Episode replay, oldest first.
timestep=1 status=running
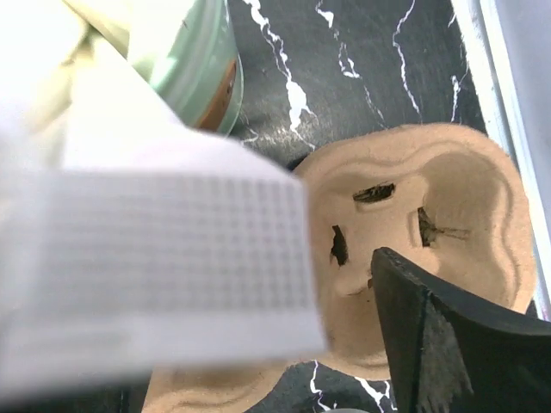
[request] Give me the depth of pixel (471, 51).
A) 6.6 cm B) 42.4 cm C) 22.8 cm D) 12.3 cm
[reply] C)
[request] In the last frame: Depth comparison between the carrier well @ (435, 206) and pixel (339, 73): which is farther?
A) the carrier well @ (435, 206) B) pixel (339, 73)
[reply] B)
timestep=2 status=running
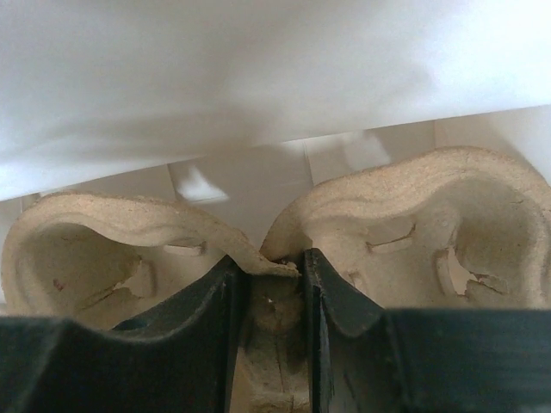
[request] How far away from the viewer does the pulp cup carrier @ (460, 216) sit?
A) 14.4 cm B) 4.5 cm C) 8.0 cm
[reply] A)
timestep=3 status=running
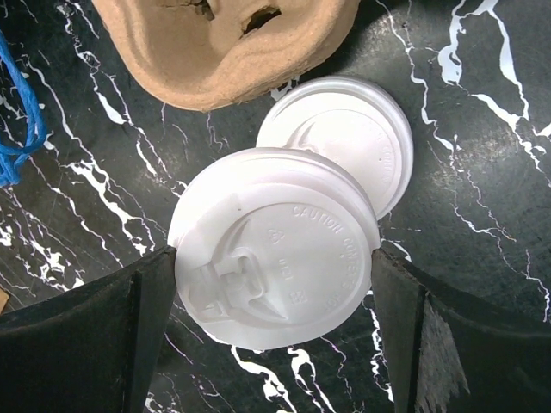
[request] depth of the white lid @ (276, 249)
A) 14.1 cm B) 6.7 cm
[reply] A)
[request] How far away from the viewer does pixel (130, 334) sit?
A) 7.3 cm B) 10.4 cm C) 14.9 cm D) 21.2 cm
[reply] B)
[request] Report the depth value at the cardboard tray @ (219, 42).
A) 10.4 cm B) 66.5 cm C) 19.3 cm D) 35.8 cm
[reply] C)
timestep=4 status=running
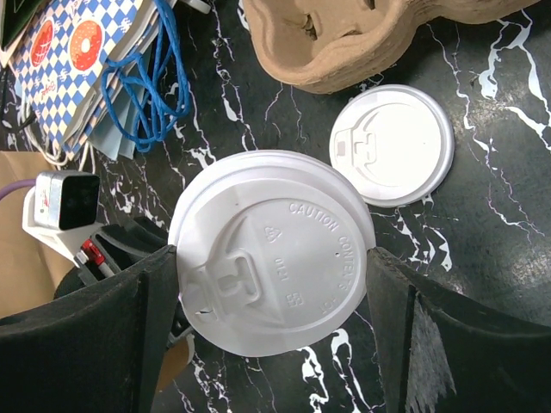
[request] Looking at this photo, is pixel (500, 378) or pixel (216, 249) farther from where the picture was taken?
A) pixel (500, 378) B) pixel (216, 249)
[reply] B)
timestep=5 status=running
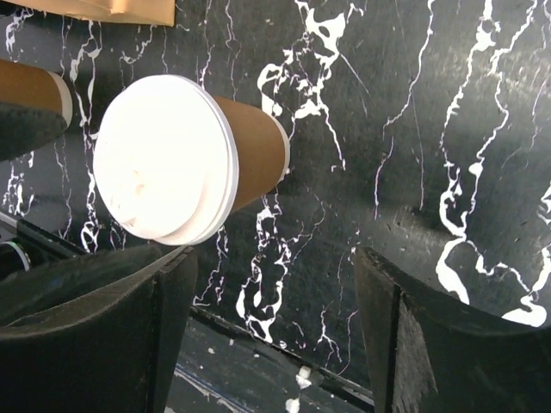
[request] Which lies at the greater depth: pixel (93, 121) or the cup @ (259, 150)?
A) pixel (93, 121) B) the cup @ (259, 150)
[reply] A)
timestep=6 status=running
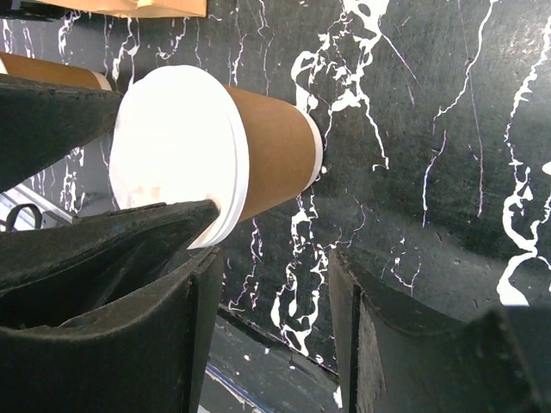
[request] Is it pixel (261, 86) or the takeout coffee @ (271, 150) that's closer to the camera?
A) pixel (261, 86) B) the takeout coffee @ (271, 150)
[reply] B)
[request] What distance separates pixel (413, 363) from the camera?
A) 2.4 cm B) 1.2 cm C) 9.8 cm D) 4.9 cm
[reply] D)
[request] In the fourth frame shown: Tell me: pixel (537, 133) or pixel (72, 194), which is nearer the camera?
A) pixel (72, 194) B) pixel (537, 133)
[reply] B)
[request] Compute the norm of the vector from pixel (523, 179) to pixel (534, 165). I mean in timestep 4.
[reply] 1.2 cm
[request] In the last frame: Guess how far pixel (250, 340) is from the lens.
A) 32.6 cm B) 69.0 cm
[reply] A)
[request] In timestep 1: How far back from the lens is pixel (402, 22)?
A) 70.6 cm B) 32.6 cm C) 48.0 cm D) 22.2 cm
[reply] D)
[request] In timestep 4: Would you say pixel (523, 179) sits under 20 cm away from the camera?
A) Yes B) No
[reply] B)
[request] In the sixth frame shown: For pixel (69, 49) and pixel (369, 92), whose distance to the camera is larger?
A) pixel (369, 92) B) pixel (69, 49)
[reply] B)
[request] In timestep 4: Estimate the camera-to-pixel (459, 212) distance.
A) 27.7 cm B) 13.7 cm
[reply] A)
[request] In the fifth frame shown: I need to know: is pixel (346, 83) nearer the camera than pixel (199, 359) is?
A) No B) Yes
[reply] B)
